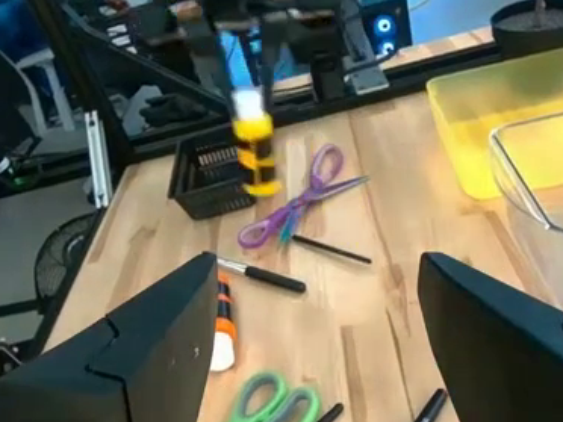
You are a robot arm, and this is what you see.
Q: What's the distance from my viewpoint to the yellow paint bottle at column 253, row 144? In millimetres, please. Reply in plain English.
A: Roughly 444 millimeters.
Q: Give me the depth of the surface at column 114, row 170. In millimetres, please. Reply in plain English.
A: Approximately 782 millimeters.
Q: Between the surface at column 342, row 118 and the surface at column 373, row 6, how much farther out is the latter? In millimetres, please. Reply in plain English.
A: About 1455 millimeters.
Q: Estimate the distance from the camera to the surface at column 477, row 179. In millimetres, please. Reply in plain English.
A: Somewhere near 521 millimeters.
